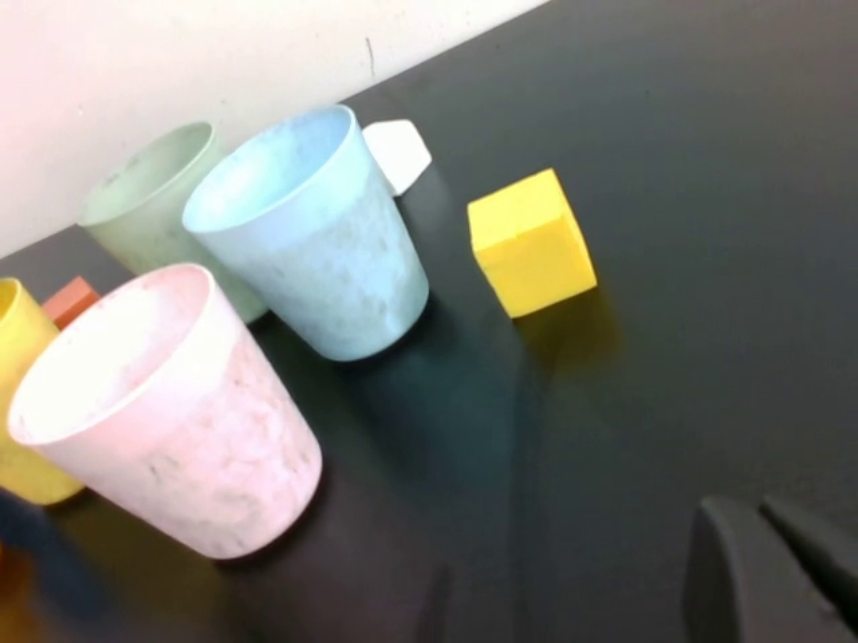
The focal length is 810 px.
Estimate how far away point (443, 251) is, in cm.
35.2
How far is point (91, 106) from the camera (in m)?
0.630
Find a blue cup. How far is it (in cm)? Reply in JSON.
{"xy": [315, 243], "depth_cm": 30.0}
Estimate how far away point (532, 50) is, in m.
0.473
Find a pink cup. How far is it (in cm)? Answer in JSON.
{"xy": [176, 402], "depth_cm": 24.1}
